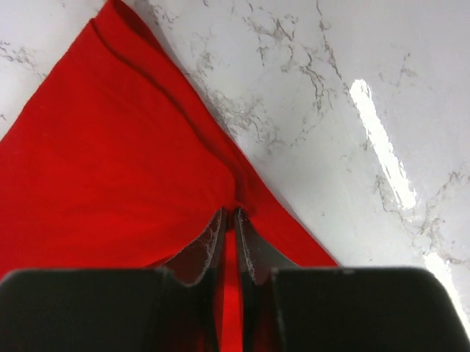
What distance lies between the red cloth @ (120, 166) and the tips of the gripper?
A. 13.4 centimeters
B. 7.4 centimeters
B

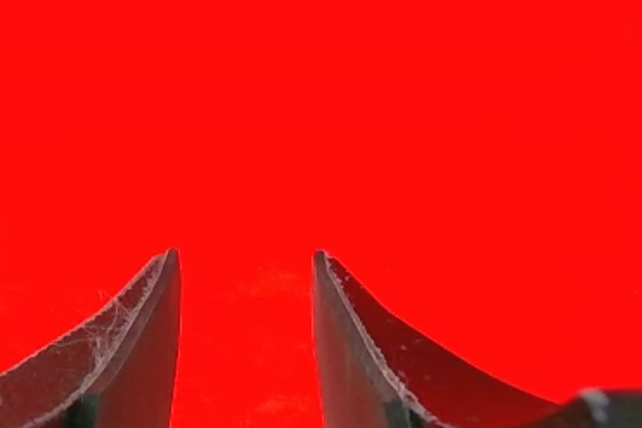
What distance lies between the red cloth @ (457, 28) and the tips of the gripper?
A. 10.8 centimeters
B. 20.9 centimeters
A

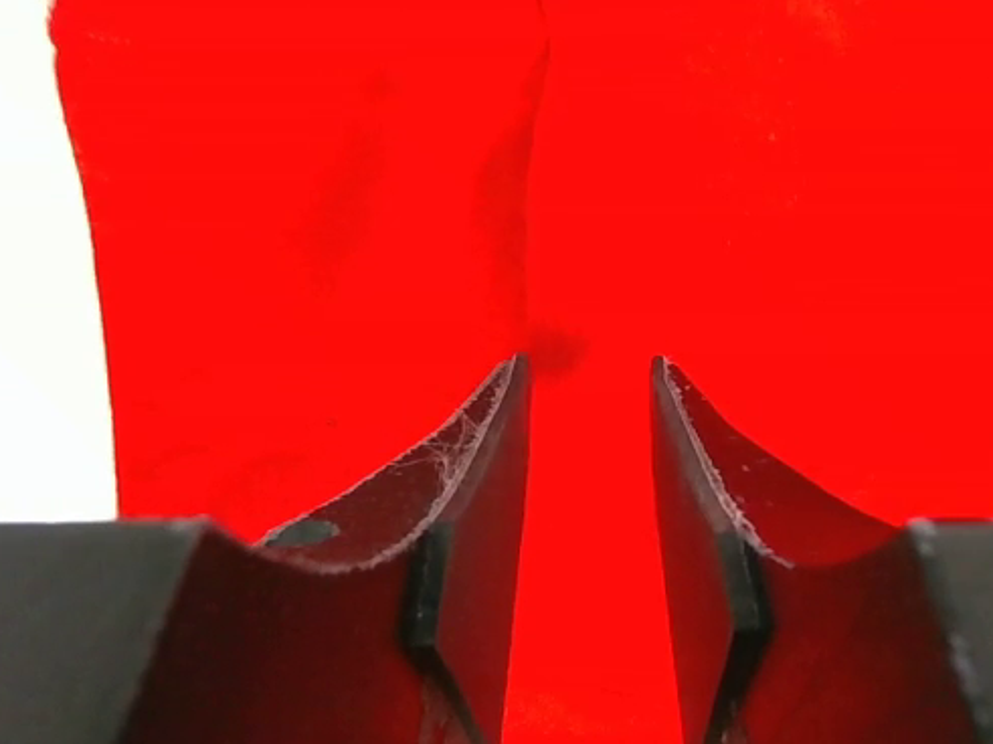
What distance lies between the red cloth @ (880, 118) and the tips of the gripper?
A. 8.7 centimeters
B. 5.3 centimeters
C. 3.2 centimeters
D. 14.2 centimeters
A

